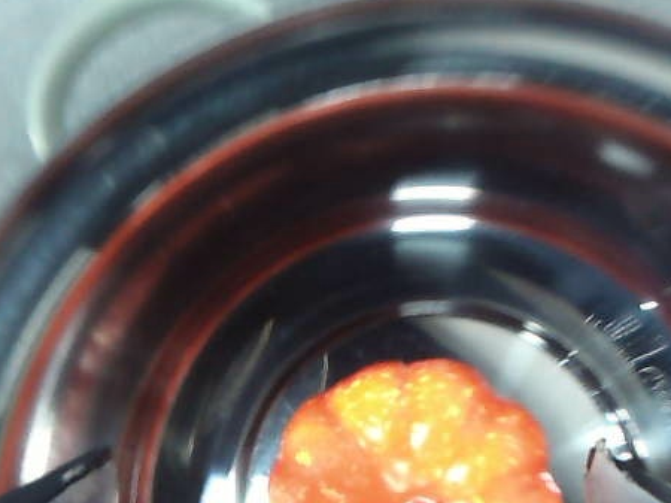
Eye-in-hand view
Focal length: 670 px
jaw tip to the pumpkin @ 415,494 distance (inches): 1
